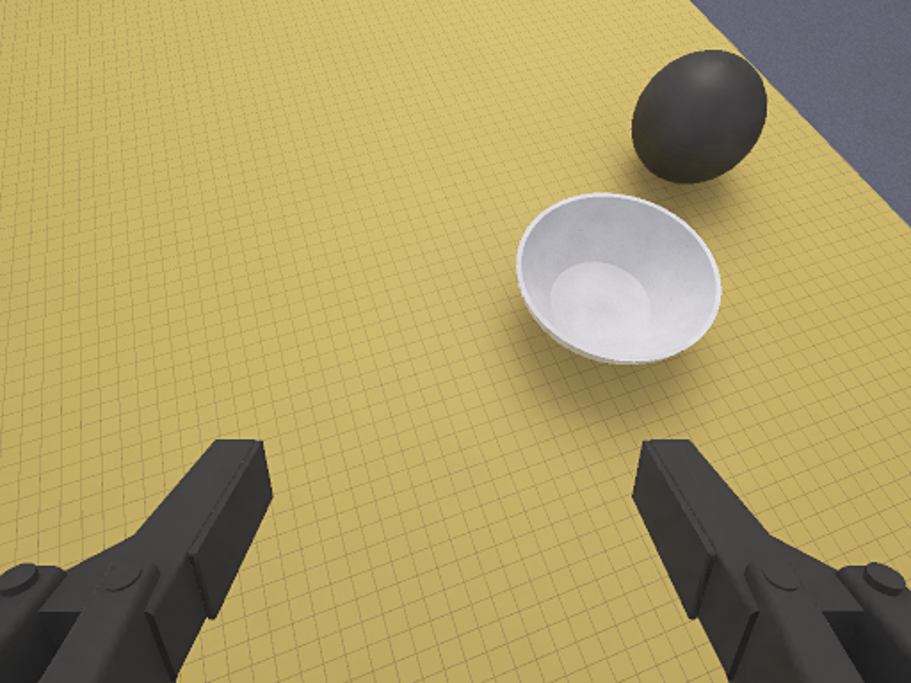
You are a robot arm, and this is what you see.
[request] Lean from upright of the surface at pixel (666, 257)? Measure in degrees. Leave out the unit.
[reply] 35
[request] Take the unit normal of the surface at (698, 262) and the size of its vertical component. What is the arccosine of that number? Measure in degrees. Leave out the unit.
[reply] 70
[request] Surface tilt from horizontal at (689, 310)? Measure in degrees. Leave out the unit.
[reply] 58
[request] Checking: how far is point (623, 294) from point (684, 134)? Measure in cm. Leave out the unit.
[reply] 8.5
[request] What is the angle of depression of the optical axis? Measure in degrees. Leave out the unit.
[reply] 63
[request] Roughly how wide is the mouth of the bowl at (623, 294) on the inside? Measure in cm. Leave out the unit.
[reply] 8.8
